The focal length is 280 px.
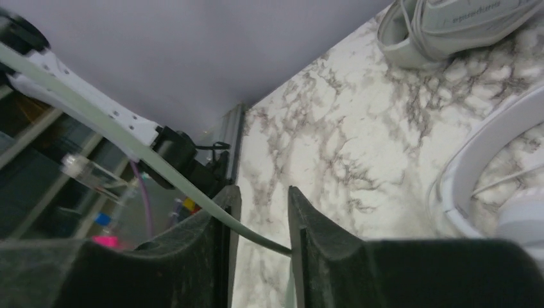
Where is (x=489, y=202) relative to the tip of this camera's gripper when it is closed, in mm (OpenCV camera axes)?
(176, 18, 68)

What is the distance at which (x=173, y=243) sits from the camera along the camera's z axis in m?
0.073

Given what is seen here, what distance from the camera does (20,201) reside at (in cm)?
170.2

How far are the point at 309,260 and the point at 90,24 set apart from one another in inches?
29.63

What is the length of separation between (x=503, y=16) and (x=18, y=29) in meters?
0.585

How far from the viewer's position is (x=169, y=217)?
0.592 meters

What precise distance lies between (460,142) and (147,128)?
424mm

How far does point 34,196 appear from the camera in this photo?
5.813ft

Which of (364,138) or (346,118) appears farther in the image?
(346,118)

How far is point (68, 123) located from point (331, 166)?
2570 millimetres

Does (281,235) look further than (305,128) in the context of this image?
No

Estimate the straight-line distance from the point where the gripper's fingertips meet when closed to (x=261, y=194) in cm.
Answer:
28.5

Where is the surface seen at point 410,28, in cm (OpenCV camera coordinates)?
(16.0, -14.8, 32.1)

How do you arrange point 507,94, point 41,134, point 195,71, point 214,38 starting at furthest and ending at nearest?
1. point 41,134
2. point 195,71
3. point 214,38
4. point 507,94

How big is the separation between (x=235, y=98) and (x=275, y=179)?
1.214ft

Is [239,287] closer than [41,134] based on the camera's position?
Yes

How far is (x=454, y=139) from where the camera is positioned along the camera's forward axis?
0.271 meters

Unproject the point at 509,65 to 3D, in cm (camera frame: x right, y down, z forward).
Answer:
(24.1, -9.2, 28.1)

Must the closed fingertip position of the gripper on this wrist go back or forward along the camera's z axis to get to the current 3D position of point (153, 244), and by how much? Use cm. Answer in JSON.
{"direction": "back", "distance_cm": 7.6}

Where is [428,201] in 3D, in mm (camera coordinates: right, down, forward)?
(140, 41, 250)

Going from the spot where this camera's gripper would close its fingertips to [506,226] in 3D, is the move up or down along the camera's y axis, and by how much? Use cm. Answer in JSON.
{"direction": "down", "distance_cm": 2.0}

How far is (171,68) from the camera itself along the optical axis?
681mm

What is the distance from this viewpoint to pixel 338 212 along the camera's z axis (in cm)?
31.0

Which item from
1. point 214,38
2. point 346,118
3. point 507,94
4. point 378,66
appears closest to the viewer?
point 507,94

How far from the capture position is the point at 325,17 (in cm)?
60.4

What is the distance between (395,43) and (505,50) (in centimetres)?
13.2

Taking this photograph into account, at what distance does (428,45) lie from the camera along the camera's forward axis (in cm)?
31.5
